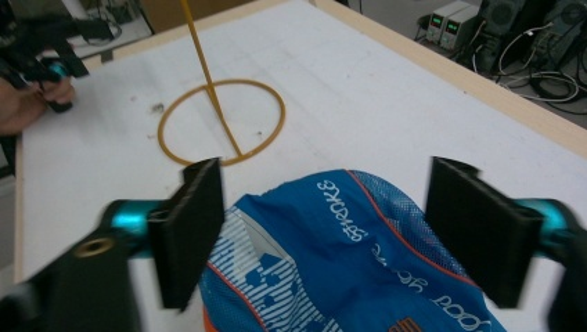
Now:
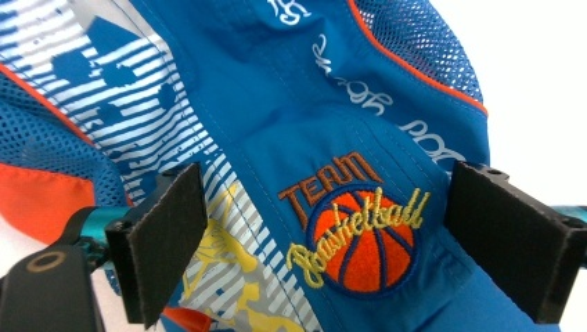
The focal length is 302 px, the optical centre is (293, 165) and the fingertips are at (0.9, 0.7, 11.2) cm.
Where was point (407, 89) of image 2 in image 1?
[435, 276]
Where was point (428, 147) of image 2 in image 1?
[454, 312]
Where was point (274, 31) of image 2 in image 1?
[348, 245]
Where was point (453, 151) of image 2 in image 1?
[469, 314]
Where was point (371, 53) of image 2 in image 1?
[408, 253]
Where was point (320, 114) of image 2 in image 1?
[383, 292]
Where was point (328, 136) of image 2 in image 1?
[391, 306]
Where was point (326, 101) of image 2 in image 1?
[385, 282]
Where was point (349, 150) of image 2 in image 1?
[404, 315]
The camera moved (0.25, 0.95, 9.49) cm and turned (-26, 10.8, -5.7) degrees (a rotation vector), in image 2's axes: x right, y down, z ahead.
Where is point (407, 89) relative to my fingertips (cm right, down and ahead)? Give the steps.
Match in image 1: (435, 276)
Lens distortion: small
Corrected for the turn = (435, 276) rotated by (26, -10.8, 5.7) degrees = (360, 141)
Disparity in y = 141 - 89 = 52 px
Pixels from centre = 141 - 165 = -24 px
Depth = (focal length * move down - pixels from centre * move ahead) / disparity = (302 * 0.95 - (-24) * 9.49) / 52 = (286.9 - (-227.76)) / 52 = 514.66 / 52 = 9.9 cm
Right of the camera = (x - centre x) * depth / focal length = (407 - 293) * 9.9 / 302 = 3.7 cm
Down from the camera = (y - centre y) * depth / focal length = (89 - 165) * 9.9 / 302 = -2.5 cm
Offset = (right, down, depth) - fingertips = (3.7, -2.5, 9.9) - (0.9, 0.7, 11.2) = (2.8, -3.2, -1.3) cm
Would the fingertips close on that exact spot? no
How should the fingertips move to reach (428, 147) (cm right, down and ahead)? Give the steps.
Match in image 1: (454, 312)
Lens distortion: small
Corrected for the turn = (454, 312) rotated by (26, -10.8, 5.7) degrees = (368, 170)
Disparity in x = 368 - 428 = -60 px
Pixels from centre = 368 - 293 = 75 px
Depth = (focal length * move right - pixels from centre * move ahead) / disparity = (302 * 0.25 - 75 * 9.49) / (-60) = (75.5 - 711.75) / (-60) = -636.25 / (-60) = 10.6 cm
Right of the camera = (x - centre x) * depth / focal length = (428 - 293) * 10.6 / 302 = 4.7 cm
Down from the camera = (y - centre y) * depth / focal length = (147 - 165) * 10.6 / 302 = -0.6 cm
Offset = (right, down, depth) - fingertips = (4.7, -0.6, 10.6) - (0.9, 0.7, 11.2) = (3.8, -1.3, -0.6) cm
Would the fingertips close on that exact spot? maybe
